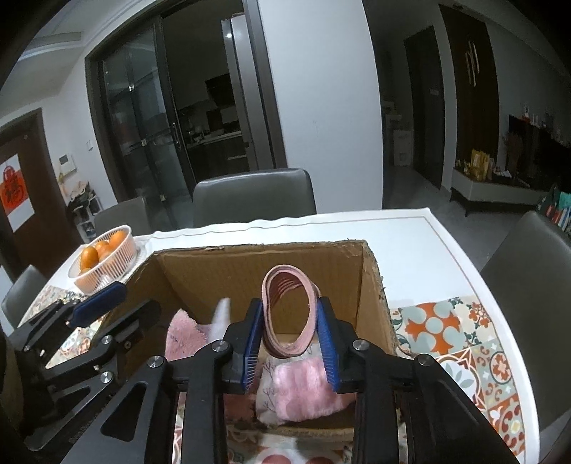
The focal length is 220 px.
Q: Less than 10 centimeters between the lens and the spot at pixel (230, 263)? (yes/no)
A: No.
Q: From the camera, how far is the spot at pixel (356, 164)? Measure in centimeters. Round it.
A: 121 centimeters.
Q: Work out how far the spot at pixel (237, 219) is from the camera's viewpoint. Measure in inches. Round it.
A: 23 inches.
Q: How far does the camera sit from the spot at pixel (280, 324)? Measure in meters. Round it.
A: 0.26 meters.
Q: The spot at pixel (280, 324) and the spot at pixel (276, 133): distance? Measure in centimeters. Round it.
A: 118 centimeters.
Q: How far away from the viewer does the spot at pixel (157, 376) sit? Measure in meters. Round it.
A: 0.06 meters.
